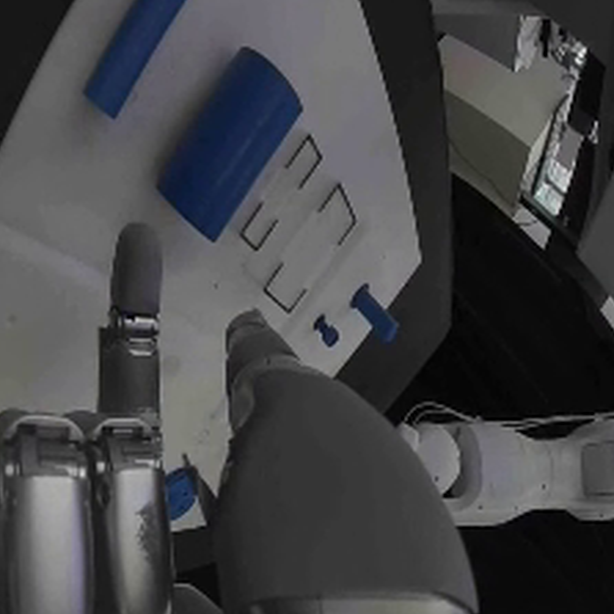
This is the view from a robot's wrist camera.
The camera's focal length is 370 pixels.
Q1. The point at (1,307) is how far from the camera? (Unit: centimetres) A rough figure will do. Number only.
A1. 11

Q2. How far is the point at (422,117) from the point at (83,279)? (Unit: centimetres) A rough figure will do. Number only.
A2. 27

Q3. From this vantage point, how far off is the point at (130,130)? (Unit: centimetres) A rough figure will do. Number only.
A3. 13

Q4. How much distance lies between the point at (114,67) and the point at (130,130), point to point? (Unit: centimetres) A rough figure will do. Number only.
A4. 3

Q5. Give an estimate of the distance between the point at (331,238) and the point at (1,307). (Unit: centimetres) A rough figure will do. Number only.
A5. 19

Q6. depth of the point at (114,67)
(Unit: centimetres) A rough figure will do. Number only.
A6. 10

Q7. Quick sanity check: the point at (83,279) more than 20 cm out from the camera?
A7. No

